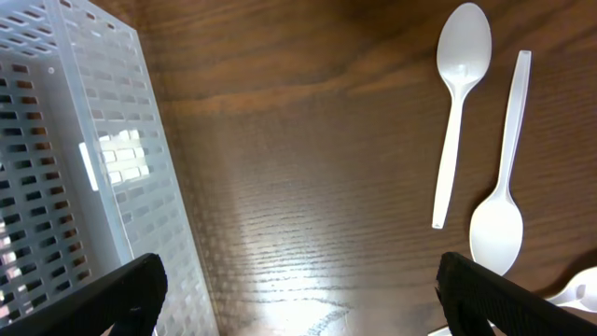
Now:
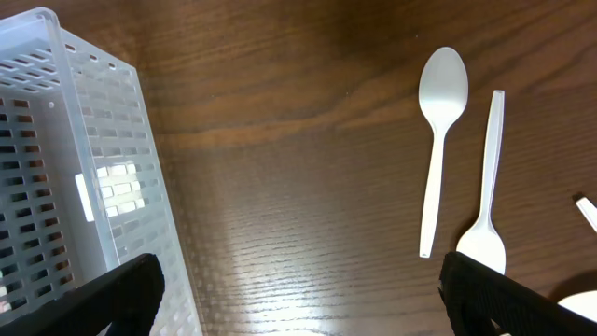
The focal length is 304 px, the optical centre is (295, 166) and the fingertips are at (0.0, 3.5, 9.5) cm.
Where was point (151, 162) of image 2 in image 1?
[155, 129]
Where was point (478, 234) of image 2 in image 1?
[495, 205]
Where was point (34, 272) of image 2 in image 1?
[42, 238]
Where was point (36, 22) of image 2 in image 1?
out of view
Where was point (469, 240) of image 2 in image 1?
[485, 211]
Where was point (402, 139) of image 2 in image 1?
[417, 104]
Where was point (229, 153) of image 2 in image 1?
[235, 120]
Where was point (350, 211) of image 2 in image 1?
[361, 180]
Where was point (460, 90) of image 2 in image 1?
[482, 50]
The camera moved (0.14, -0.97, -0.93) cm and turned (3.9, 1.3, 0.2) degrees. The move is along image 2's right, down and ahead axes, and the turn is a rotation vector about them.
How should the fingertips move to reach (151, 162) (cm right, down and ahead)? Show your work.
In image 1: (155, 129)
Lens distortion: small, but there's too little parallax to triangulate reliably
Depth by eye ≈ 25.8 cm
Right of the camera = (x − centre x) × depth ÷ focal length = (151 − 295) × 25.8 ÷ 304 = -12.2 cm
Down from the camera = (y − centre y) × depth ÷ focal length = (162 − 166) × 25.8 ÷ 304 = -0.3 cm
Offset = (right, down, depth) − fingertips = (-12.2, -0.3, 25.8) − (0.0, 3.5, 9.5) = (-12.2, -3.8, 16.3) cm
Would the fingertips close on that exact spot? no
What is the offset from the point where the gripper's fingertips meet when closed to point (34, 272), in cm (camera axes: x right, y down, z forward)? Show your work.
In image 1: (42, 238)
Lens distortion: small
With the camera's turn undone = (42, 238) rotated by (-3.9, -1.3, -0.2) degrees = (25, 263)
Parallax in x = 25 − 34 = -9 px, too small to triangulate
Depth by eye ≈ 24.6 cm
Right of the camera ≈ -21.5 cm
Down from the camera ≈ 8.6 cm
Offset = (right, down, depth) − fingertips = (-21.5, 8.6, 24.6) − (0.0, 3.5, 9.5) = (-21.5, 5.1, 15.1) cm
Would the fingertips close on that exact spot? no
